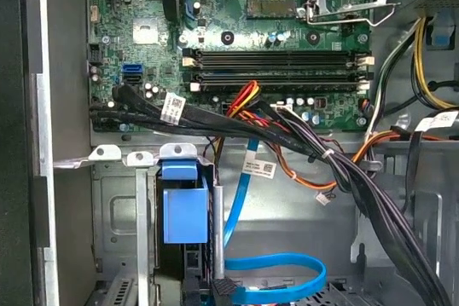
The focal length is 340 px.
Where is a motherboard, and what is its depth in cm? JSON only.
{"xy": [194, 28], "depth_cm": 29.2}
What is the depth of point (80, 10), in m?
0.269
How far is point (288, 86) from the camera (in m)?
0.270
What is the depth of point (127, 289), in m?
0.286
